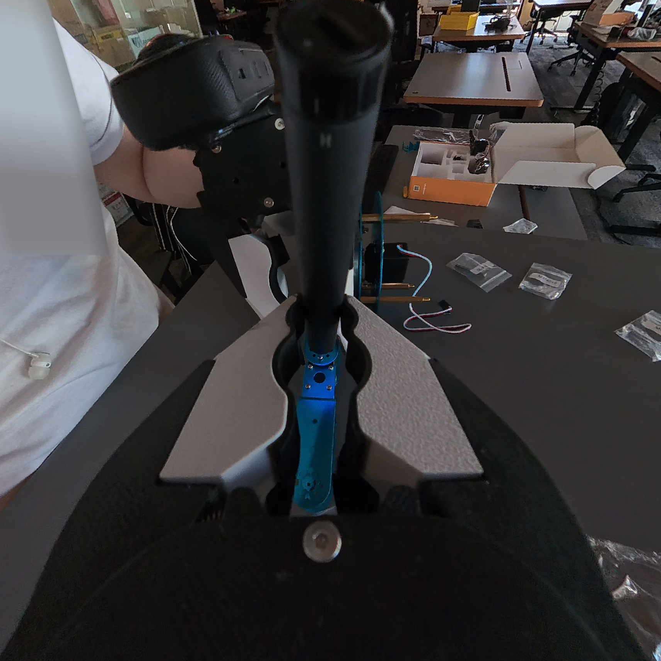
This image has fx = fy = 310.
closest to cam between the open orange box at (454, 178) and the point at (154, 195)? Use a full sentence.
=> The open orange box at (454, 178) and the point at (154, 195) differ in depth, and the closer of them is the point at (154, 195).
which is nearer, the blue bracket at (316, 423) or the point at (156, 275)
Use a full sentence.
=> The nearer to the camera, of the blue bracket at (316, 423) and the point at (156, 275), is the blue bracket at (316, 423).
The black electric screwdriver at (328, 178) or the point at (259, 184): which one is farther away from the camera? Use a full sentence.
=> Between the black electric screwdriver at (328, 178) and the point at (259, 184), the one lying at greater depth is the point at (259, 184).
